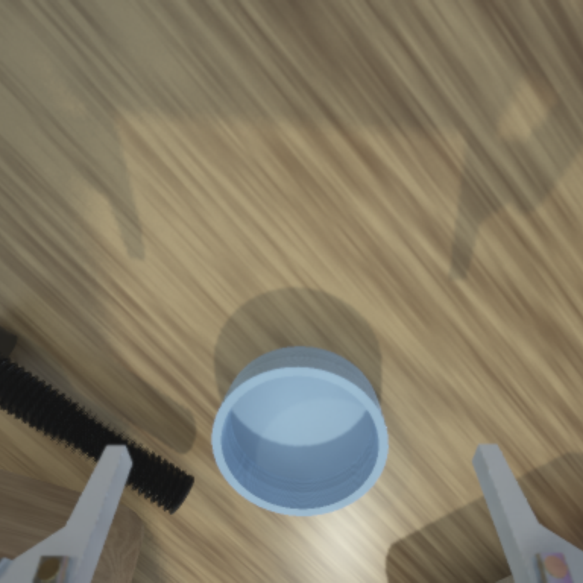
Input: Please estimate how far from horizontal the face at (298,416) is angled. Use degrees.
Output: 0
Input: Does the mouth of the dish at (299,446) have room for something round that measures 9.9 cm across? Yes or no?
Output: No.
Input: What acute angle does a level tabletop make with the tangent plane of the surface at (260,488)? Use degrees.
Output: 88
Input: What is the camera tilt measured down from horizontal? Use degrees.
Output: 72
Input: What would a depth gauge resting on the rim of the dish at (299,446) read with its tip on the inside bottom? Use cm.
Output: 1.5
